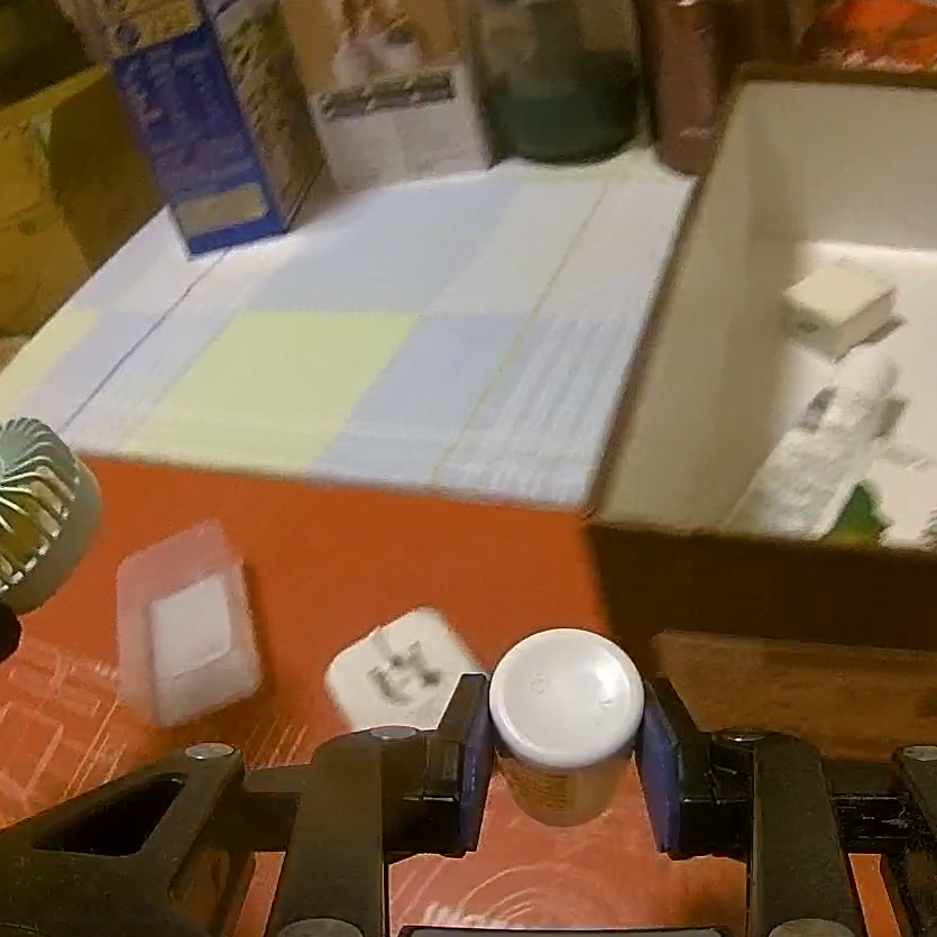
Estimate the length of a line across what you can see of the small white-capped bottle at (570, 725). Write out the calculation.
Real size: about 2.2 cm
Endpoints: (498, 742), (643, 710)
Size in pixels = sqrt((643 - 498)^2 + (742 - 710)^2) = 148 px
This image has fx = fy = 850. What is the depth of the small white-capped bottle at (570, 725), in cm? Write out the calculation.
Distance from the camera = focal length * real size / size in pixels = 850 * 2.2 / 148 = 12.6 cm
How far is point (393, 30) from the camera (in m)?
0.548
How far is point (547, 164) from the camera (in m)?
0.622
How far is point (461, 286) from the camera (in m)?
0.515
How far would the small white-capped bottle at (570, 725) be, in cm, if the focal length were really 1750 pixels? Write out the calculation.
Distance from the camera = focal length * real size / size in pixels = 1750 * 2.2 / 148 = 26.0 cm
